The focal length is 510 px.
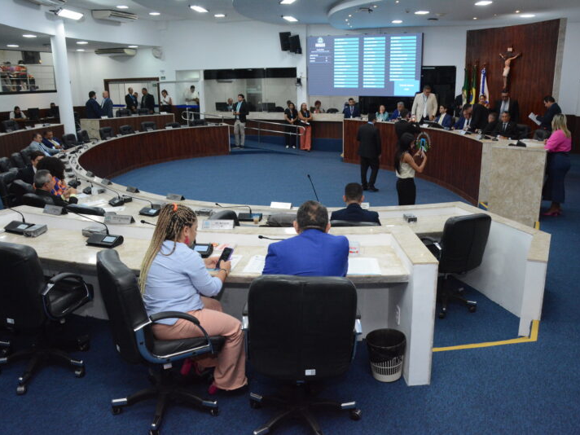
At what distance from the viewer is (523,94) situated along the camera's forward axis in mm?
11440

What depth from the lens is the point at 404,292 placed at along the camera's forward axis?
300 cm

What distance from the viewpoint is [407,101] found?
13367mm

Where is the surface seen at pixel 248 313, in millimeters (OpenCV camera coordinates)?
(-184, 430, 2282)

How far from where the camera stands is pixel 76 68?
18.7m

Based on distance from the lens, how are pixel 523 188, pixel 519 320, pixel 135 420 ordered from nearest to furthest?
pixel 135 420
pixel 519 320
pixel 523 188

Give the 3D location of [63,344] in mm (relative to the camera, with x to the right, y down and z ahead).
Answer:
(-1533, 862, 3452)

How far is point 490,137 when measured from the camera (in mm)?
7660

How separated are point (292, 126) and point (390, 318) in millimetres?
11313

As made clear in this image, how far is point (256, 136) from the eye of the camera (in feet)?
52.2

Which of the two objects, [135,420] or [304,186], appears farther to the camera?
[304,186]

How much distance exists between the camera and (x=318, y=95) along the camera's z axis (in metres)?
14.6

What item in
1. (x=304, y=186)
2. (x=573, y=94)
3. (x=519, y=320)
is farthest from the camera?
(x=573, y=94)

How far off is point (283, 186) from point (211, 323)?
21.5 ft

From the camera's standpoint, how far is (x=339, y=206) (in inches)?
307

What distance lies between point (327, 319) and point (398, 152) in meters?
3.98

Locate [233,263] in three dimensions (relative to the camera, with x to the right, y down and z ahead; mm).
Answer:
(-343, 279, 3087)

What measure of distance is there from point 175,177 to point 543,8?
318 inches

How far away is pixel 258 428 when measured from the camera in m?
2.59

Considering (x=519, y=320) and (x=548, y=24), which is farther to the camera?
(x=548, y=24)

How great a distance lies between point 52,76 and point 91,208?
16.4 meters

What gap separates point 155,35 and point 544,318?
15613mm

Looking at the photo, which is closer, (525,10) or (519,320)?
(519,320)
